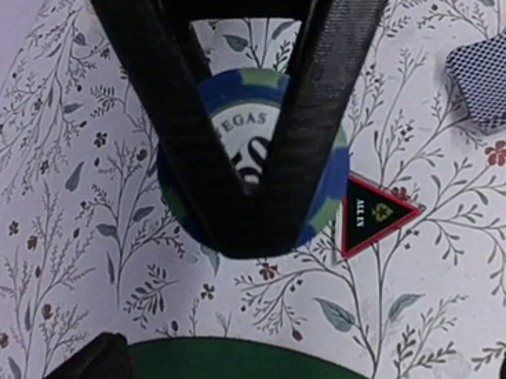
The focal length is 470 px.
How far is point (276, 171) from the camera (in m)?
0.084
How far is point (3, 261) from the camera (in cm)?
39.7
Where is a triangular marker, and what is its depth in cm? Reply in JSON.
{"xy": [377, 214], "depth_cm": 30.5}
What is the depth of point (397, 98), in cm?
34.2
